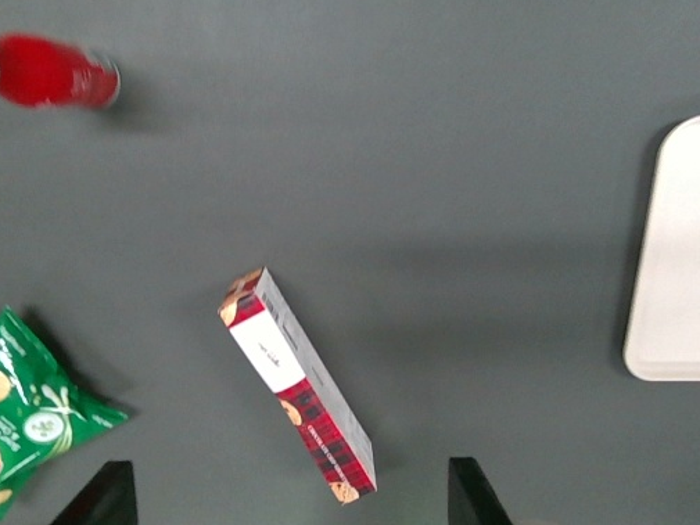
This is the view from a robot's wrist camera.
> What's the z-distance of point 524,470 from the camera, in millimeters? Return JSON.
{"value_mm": 612}
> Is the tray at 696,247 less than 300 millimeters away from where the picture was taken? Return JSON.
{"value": false}
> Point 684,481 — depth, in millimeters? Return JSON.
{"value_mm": 618}
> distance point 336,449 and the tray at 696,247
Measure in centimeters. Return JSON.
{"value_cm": 40.1}
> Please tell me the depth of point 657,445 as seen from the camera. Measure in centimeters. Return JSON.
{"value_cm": 60.4}
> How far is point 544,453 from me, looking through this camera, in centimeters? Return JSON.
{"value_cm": 60.6}
